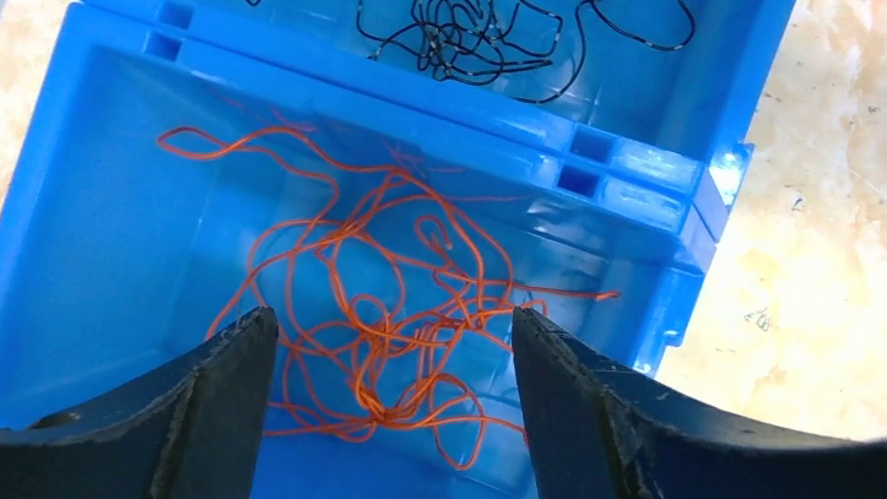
Prompt: Which way, and how far, should the hand shift sideways to be centered on the blue plastic three-compartment bin at 610,167?
Options: 2.4 inches right | 2.4 inches left
Response: 2.4 inches right

Prompt: Robot, how far forward along the approach axis is the blue plastic three-compartment bin at 610,167 from your fingertips?
Options: 1.3 inches | 0.8 inches | 0.4 inches
Response: 1.3 inches

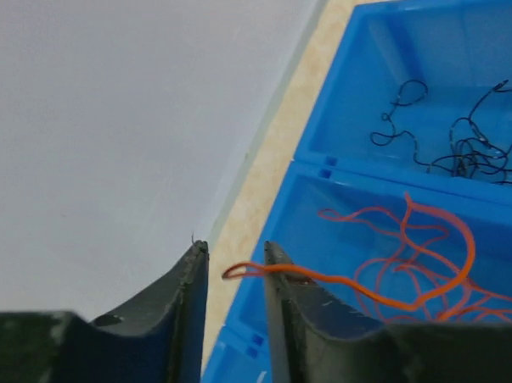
Prompt: Which way, and how far, should the hand shift sideways to be centered on the blue plastic three-compartment bin at 458,44?
Options: 7.3 inches right | 7.3 inches left
Response: 7.3 inches right

Prompt: Robot, how far forward along the approach axis is the blue plastic three-compartment bin at 458,44 from your fingertips?
Options: 8.5 inches | 15.9 inches
Response: 8.5 inches

